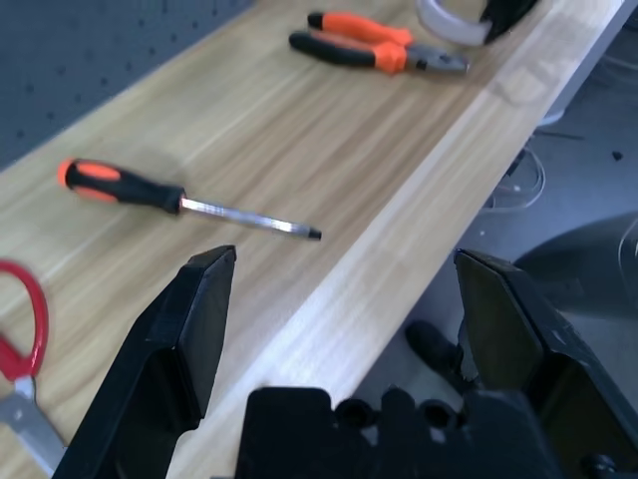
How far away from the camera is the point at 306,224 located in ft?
0.856

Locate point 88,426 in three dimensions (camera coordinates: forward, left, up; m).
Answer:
(0.064, 0.037, -0.030)

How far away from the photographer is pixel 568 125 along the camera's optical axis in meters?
1.138

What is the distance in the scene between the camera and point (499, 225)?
37.88 inches

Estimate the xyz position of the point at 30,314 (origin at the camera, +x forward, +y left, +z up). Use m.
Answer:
(0.228, 0.166, -0.043)

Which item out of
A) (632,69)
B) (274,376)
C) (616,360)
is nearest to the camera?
(274,376)

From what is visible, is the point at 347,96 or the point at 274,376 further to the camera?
the point at 347,96

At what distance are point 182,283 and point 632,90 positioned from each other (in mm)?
1573

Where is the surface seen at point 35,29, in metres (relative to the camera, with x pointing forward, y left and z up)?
(0.253, 0.181, 0.135)

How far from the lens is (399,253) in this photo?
0.818ft

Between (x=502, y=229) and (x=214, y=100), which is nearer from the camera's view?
(x=214, y=100)

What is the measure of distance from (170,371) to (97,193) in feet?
0.706

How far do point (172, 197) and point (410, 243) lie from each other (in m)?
0.157

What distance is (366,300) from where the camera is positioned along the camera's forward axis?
0.763 feet

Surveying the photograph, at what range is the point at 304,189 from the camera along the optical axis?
10.85 inches

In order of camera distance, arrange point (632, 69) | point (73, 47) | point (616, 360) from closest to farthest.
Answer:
1. point (73, 47)
2. point (616, 360)
3. point (632, 69)

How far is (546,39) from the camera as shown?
14.47 inches

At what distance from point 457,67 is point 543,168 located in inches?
34.92

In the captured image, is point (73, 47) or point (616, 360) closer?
point (73, 47)

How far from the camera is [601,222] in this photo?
0.363 meters

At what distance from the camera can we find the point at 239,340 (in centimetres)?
22.0

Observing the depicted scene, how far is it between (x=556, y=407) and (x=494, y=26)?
34.7cm

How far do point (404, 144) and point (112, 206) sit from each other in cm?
21.3
